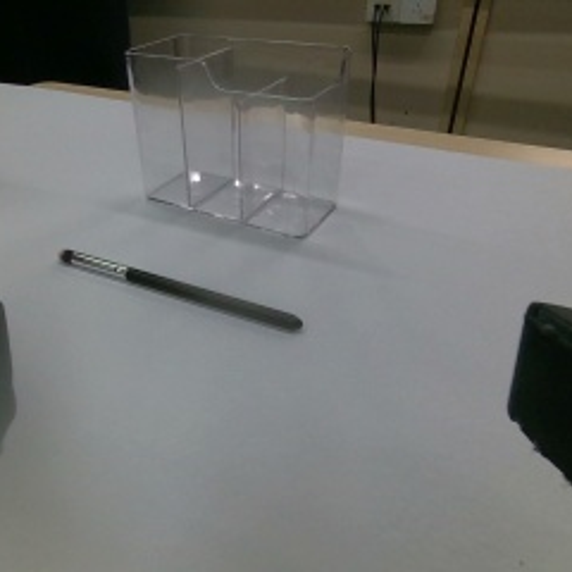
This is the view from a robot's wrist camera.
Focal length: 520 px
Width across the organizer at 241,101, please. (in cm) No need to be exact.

13 cm

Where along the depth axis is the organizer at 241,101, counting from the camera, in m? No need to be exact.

0.29 m

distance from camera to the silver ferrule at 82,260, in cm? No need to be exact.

31 cm

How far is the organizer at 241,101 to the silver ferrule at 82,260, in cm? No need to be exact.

13 cm

